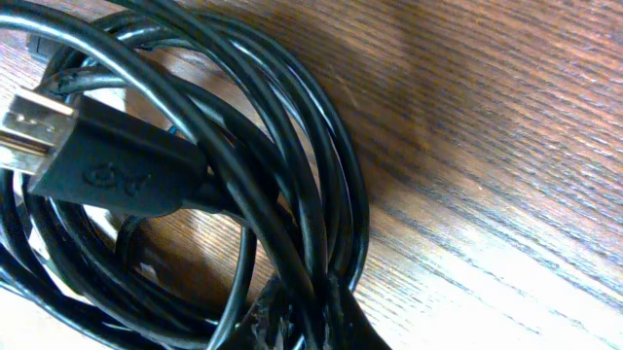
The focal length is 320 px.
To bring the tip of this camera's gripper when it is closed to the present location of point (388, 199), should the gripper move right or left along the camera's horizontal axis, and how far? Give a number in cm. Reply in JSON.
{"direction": "right", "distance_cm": 2.6}

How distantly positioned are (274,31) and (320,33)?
0.015 m

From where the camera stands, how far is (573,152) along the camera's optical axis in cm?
8.4

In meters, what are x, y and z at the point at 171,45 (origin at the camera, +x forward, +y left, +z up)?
(0.104, 0.045, 0.042)

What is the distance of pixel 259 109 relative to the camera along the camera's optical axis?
0.085m

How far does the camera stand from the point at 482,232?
0.310 ft

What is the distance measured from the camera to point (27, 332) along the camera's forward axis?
174mm

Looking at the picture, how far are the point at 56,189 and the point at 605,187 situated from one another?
13.3 centimetres

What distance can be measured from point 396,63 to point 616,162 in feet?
0.206

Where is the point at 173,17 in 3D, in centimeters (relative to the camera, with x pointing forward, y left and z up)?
(8.3, 3.6, 4.1)

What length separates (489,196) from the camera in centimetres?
9.2

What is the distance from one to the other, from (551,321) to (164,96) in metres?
0.126

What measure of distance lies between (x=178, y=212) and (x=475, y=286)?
0.109 metres

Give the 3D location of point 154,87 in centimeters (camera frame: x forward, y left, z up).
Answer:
(7.5, 3.7, 2.1)

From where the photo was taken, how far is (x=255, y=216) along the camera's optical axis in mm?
76

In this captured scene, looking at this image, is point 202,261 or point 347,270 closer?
point 347,270

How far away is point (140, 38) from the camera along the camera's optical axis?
0.101 m

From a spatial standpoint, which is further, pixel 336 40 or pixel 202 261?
pixel 202 261

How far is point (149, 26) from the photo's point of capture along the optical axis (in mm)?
97

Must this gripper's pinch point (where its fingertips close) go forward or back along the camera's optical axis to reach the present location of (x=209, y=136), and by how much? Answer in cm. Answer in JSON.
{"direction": "back", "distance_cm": 1.9}

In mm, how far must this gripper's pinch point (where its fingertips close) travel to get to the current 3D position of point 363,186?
35

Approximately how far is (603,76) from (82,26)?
128 millimetres

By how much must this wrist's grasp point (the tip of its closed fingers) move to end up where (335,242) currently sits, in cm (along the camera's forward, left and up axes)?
(0.2, -0.8, 1.4)

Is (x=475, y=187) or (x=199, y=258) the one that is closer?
(x=475, y=187)

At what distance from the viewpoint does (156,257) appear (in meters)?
0.134
